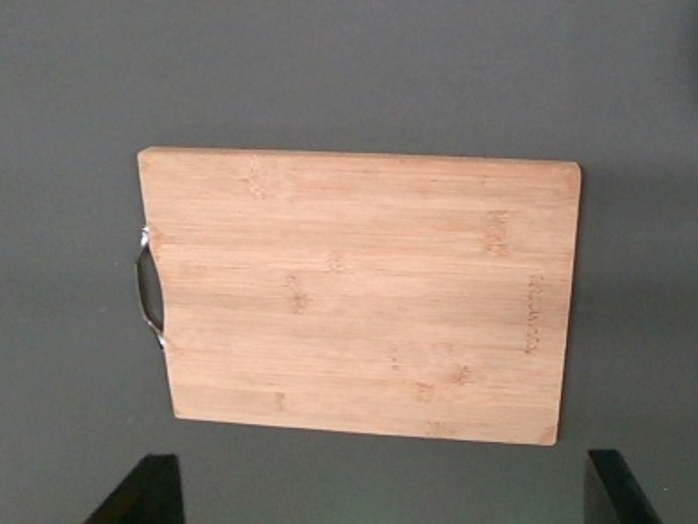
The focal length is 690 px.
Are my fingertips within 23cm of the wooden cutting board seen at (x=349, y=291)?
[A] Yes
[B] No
B
